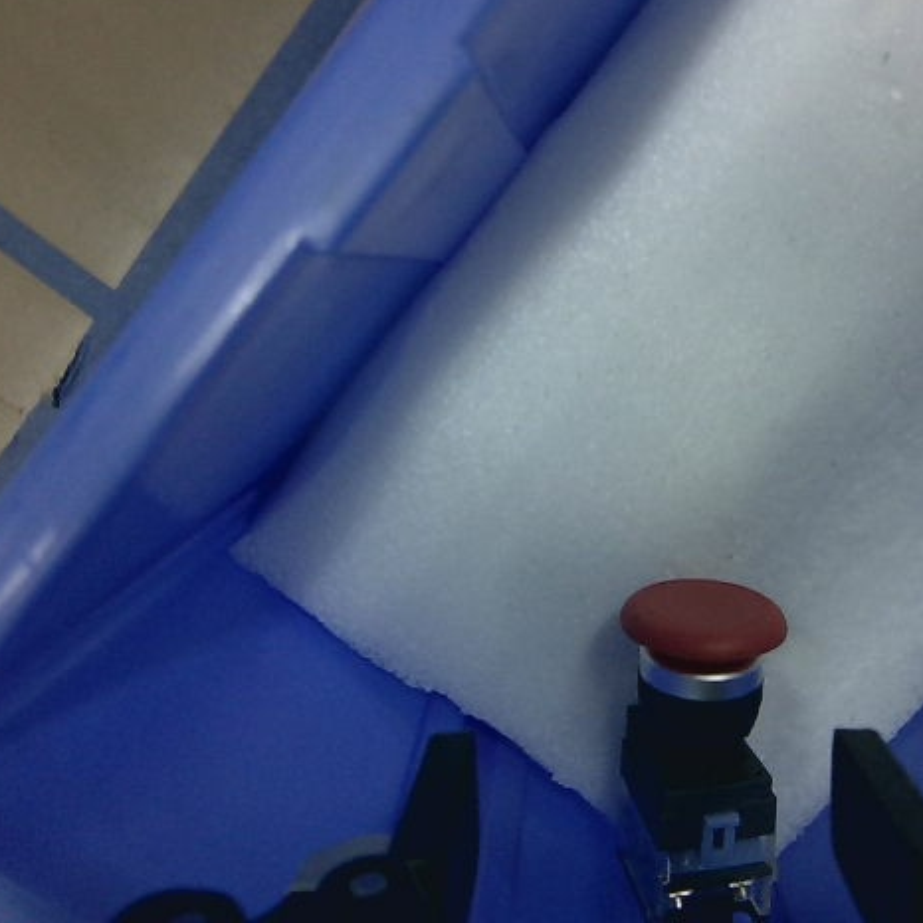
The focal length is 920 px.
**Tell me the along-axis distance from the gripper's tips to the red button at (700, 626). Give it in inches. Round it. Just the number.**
2

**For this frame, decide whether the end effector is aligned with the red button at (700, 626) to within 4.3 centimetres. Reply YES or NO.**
YES

